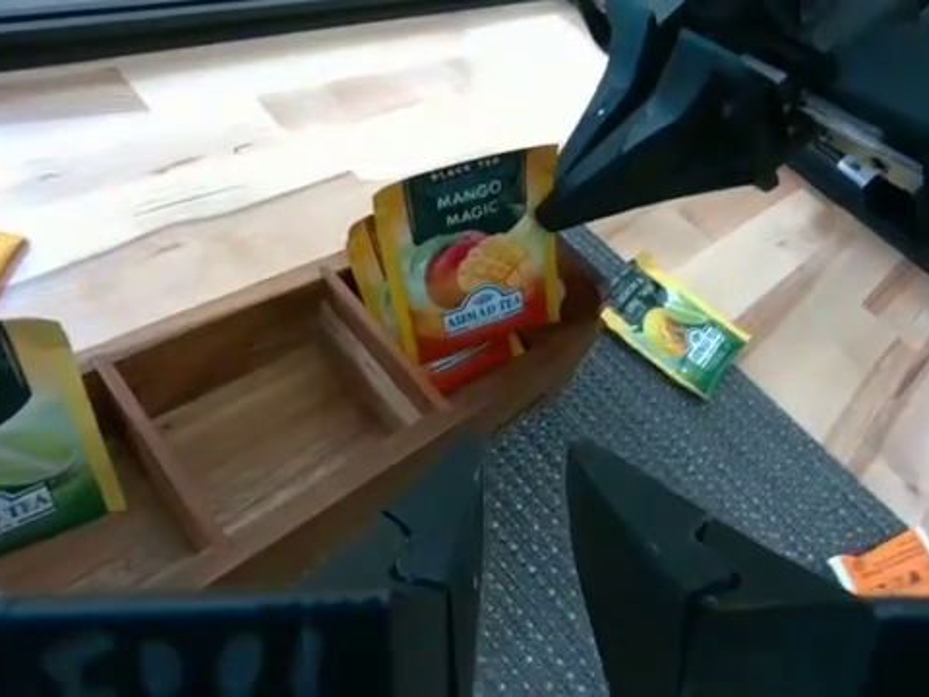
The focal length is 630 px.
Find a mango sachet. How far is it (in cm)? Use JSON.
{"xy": [657, 316], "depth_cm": 32.7}
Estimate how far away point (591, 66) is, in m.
0.490
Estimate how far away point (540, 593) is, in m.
0.223
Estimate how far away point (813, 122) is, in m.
0.190
